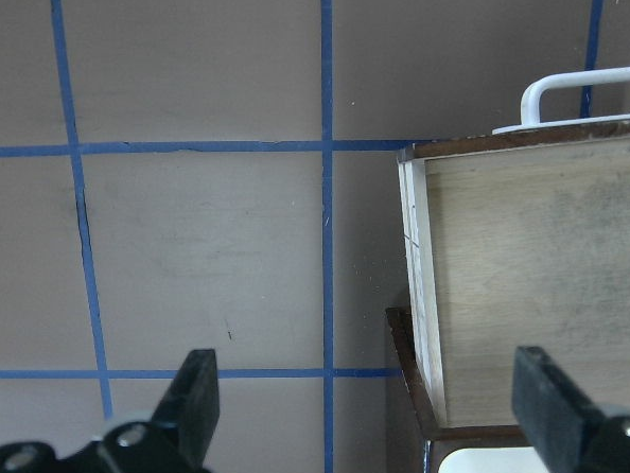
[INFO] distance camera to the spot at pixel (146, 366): 52.8 centimeters.
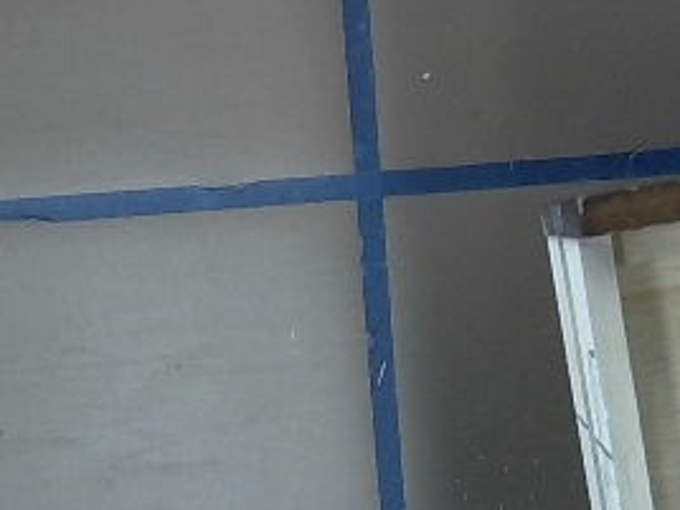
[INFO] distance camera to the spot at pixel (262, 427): 46.5 centimeters.
